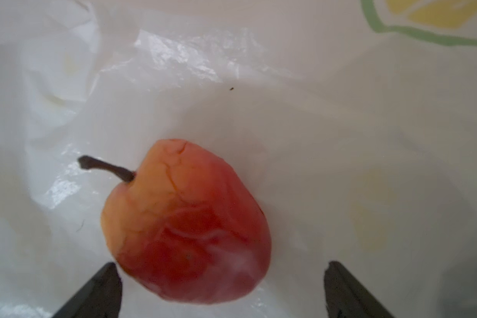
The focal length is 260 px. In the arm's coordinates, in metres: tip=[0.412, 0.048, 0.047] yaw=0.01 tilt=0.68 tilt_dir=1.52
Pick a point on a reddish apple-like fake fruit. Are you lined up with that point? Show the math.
Reddish apple-like fake fruit: at (185, 224)
Going straight down, the gripper lands at: (219, 276)
Offset right in the picture ≈ -0.012 m
Offset up in the picture ≈ 0.018 m
Picture right, in the arm's axes = (cos(yaw), sin(yaw)) = (cos(0.01), sin(0.01)) = (1.000, 0.010)
Picture up, in the arm's axes = (-sin(yaw), cos(yaw)) = (-0.010, 1.000)
Move = offset right × picture right + offset up × picture up = -0.012 × (1.000, 0.010) + 0.018 × (-0.010, 1.000) = (-0.012, 0.018) m
New position = tip + move = (0.412, 0.048) + (-0.012, 0.018) = (0.400, 0.066) m
Length of the move = √((-0.012)² + 0.018²) = 0.022 m
Lined up (within 0.02 m)? 0.022 ≥ 0.02, so no
